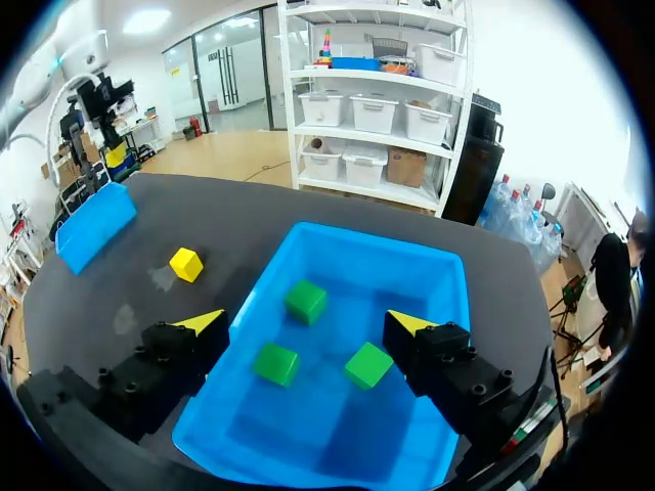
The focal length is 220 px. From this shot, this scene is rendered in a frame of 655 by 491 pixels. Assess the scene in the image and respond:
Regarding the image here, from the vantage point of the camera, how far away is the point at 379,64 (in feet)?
3.102

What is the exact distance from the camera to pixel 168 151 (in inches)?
115.05

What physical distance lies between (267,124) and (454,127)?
276.9 centimetres

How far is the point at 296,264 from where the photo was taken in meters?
0.216

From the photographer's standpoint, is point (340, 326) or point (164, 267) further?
point (164, 267)

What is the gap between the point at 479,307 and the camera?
0.204m

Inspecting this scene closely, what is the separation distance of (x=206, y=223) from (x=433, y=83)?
49.85 inches

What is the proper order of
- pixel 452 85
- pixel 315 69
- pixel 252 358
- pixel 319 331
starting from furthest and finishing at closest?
pixel 315 69 > pixel 452 85 > pixel 319 331 > pixel 252 358

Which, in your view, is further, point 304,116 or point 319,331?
point 304,116

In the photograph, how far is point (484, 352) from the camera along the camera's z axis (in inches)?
6.39

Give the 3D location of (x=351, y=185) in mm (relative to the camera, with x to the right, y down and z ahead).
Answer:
(260, -374, 1476)

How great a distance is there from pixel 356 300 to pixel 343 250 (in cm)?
6.0

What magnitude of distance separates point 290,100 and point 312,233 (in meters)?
1.342

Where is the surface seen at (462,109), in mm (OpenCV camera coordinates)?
(834, -730, 846)

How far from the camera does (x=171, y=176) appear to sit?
50.5 cm

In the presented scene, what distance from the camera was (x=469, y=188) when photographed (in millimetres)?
1175

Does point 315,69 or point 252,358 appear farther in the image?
point 315,69

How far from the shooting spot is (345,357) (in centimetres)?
17.9

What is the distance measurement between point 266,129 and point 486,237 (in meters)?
3.454

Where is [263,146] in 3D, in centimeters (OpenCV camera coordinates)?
(-64.0, -115.9, 250.1)

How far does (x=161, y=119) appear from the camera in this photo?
2766 mm

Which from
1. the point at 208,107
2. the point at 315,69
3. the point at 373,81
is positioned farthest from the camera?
the point at 208,107

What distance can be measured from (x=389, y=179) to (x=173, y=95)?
3986 mm
